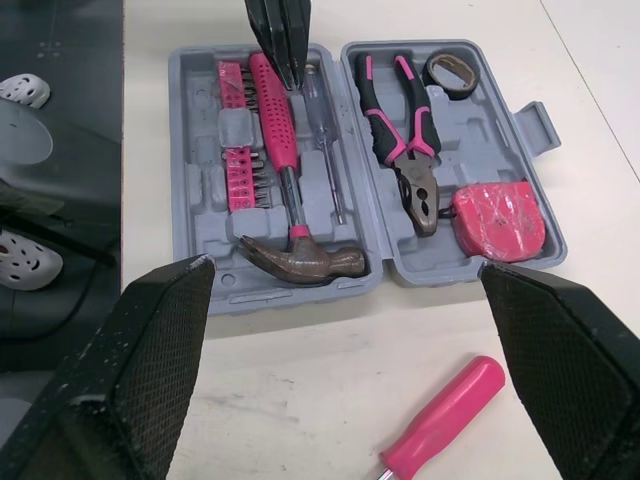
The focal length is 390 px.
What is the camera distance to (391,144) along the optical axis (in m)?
0.272

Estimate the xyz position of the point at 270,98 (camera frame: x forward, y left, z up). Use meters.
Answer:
(0.275, 0.035, 0.101)

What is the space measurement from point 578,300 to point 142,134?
283 mm

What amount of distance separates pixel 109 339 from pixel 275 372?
17.6cm

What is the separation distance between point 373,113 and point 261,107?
8.0 centimetres

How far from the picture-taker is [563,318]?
0.224ft

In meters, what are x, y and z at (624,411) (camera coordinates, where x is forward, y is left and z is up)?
(0.058, -0.045, -0.025)

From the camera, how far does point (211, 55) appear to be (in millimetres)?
292

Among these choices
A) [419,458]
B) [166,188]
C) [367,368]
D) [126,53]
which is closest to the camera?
[419,458]

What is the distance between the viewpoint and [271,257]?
0.230 m

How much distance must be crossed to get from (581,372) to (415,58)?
0.305 metres

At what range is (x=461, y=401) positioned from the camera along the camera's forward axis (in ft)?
0.705

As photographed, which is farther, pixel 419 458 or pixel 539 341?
pixel 419 458

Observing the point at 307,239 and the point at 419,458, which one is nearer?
the point at 419,458

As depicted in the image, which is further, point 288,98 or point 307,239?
point 288,98

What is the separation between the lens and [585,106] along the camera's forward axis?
0.332 m

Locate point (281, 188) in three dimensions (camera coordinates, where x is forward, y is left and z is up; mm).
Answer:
(258, 26, 35)

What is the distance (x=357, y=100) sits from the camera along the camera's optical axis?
287mm

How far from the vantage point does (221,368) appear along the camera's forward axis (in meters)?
0.223

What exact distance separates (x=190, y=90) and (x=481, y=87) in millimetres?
226

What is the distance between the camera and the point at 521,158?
0.924ft

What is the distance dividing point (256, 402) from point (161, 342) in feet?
0.551

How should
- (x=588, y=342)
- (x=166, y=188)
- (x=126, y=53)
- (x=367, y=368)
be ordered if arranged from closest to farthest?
(x=588, y=342) < (x=367, y=368) < (x=166, y=188) < (x=126, y=53)
